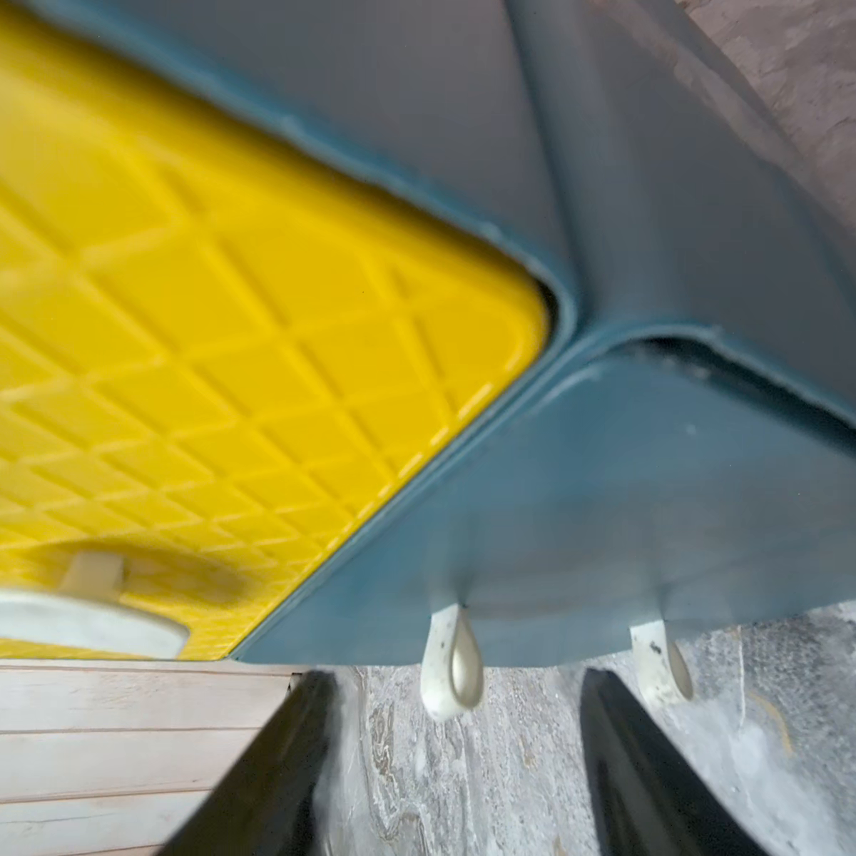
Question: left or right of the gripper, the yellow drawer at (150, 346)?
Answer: left

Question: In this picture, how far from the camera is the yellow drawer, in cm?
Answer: about 4.4 cm

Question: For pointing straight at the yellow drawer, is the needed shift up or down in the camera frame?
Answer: up

